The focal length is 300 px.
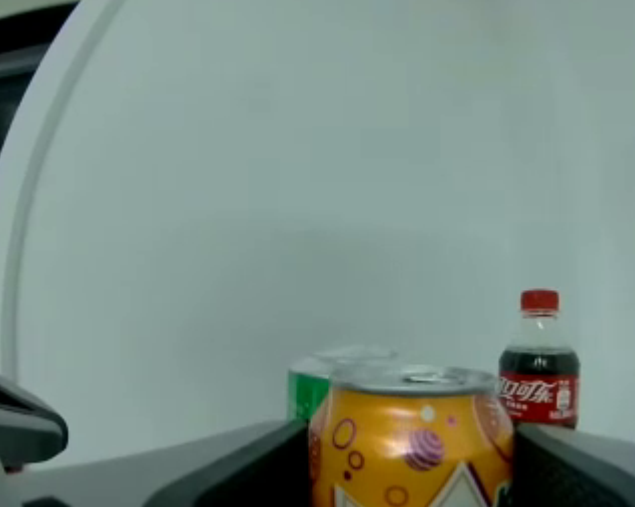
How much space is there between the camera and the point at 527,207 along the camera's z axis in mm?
491

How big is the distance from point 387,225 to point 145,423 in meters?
0.496

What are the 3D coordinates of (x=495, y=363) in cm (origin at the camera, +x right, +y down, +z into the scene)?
(31.2, 20.0, 45.4)

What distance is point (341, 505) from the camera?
0.061m

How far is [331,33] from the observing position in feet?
1.879

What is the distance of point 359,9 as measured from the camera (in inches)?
23.43

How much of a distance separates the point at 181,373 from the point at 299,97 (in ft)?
1.616

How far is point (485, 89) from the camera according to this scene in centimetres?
57.6

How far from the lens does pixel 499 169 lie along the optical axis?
0.534 metres

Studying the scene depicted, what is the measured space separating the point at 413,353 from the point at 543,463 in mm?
440

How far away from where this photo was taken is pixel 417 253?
49.4 cm

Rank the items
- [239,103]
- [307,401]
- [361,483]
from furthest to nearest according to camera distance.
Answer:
[239,103] → [307,401] → [361,483]

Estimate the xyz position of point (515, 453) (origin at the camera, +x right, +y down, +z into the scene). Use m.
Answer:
(0.051, 0.056, 0.060)

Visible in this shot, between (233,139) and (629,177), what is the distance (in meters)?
0.647

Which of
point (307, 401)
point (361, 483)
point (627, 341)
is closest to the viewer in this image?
point (361, 483)

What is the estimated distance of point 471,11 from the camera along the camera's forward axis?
63.5 cm

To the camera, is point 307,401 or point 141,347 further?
point 141,347

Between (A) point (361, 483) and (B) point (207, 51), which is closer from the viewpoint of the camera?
(A) point (361, 483)

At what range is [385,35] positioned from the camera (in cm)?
58.5

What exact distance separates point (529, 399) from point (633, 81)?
0.553m

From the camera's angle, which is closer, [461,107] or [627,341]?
[627,341]

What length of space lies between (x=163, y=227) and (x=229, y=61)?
32.7cm

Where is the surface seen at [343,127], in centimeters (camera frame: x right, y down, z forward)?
(3.9, -22.6, 53.1)
